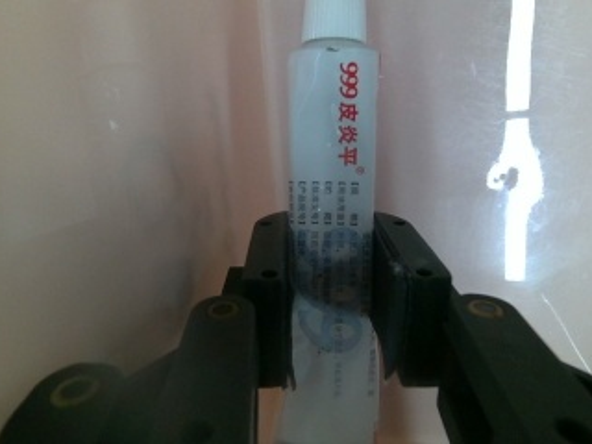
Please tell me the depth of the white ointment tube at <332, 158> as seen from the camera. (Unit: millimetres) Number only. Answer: 91
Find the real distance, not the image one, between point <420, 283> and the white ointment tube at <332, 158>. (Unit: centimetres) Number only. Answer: 3.4
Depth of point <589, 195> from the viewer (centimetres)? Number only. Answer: 12.0
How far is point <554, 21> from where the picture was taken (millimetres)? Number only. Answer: 112
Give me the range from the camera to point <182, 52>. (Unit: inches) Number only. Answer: 5.4
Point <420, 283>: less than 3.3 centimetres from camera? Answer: no
